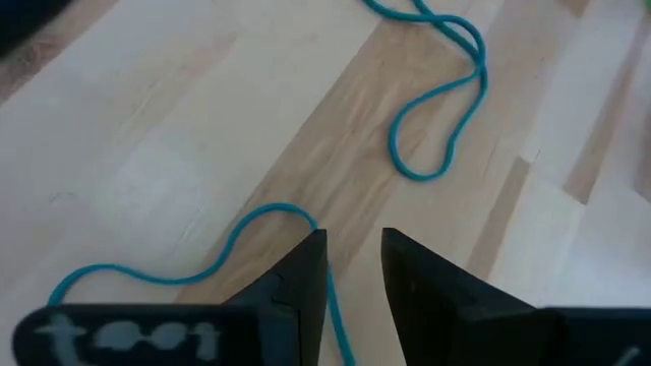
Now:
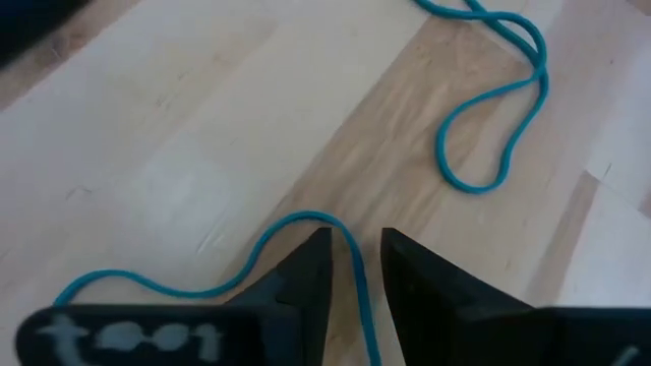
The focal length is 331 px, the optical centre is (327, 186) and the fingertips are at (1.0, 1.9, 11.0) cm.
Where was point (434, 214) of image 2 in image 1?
[387, 201]
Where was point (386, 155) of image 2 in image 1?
[345, 148]
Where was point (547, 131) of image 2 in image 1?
[487, 122]
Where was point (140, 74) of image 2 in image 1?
[113, 82]
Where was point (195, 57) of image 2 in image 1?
[165, 64]
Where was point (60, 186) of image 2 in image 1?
[44, 191]
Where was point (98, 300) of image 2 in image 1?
[89, 292]
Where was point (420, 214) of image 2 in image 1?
[375, 201]
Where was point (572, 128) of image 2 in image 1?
[508, 118]
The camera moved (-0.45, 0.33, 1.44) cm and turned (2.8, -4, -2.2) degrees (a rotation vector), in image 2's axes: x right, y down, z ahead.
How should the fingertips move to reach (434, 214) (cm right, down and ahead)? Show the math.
Match in image 1: (387, 201)
Lens distortion: small
Without the rotation = (387, 201) rotated by (-2.8, 4, 2.2) degrees = (411, 220)
Disparity in x = 411 − 434 = -23 px
Pixels from centre = 411 − 327 = 84 px
Depth = (focal length × move right − pixels from centre × move ahead) / disparity = (331 × (-0.45) − 84 × 1.44) / (-23) = (-148.95 − 120.96) / (-23) = -269.91 / (-23) = 11.7 cm
Right of the camera = (x − centre x) × depth / focal length = (434 − 327) × 11.7 / 331 = 3.8 cm
Down from the camera = (y − centre y) × depth / focal length = (214 − 186) × 11.7 / 331 = 1.0 cm
From the fingertips = (right, down, depth) − fingertips = (3.8, 1.0, 11.7) − (1.0, 1.9, 11.0) = (2.8, -0.9, 0.7) cm
Is that point where the fingertips would close? maybe
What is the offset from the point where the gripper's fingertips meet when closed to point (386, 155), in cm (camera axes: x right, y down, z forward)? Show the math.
Match in image 1: (345, 148)
Lens distortion: small
Without the rotation = (345, 148) rotated by (-2.8, 4, 2.2) degrees = (369, 165)
Disparity in x = 369 − 386 = -17 px
Pixels from centre = 369 − 327 = 42 px
Depth = (focal length × move right − pixels from centre × move ahead) / disparity = (331 × (-0.45) − 42 × 1.44) / (-17) = (-148.95 − 60.48) / (-17) = -209.43 / (-17) = 12.3 cm
Right of the camera = (x − centre x) × depth / focal length = (386 − 327) × 12.3 / 331 = 2.2 cm
Down from the camera = (y − centre y) × depth / focal length = (155 − 186) × 12.3 / 331 = -1.2 cm
From the fingertips = (right, down, depth) − fingertips = (2.2, -1.2, 12.3) − (1.0, 1.9, 11.0) = (1.2, -3.1, 1.3) cm
Is that point where the fingertips would close? no
